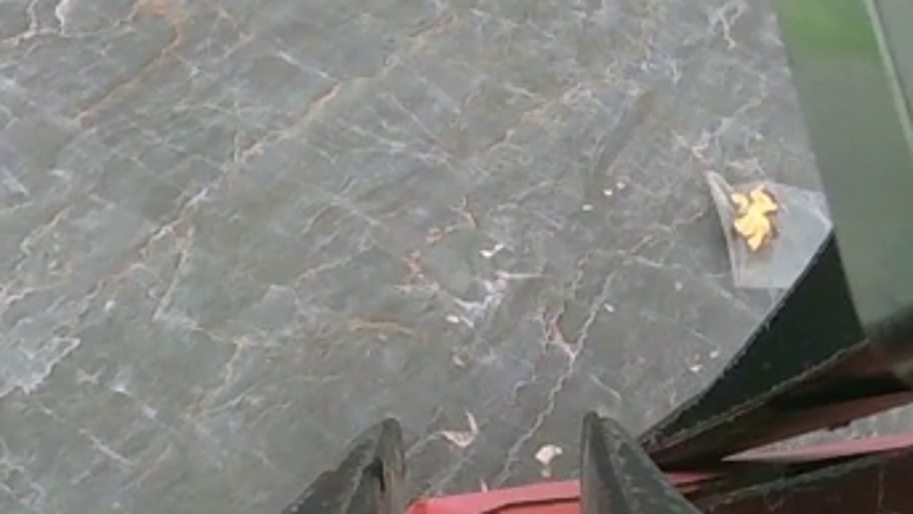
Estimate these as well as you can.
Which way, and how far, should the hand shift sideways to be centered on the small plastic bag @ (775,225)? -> 103 mm to the right
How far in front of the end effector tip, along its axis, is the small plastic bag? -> 192 mm
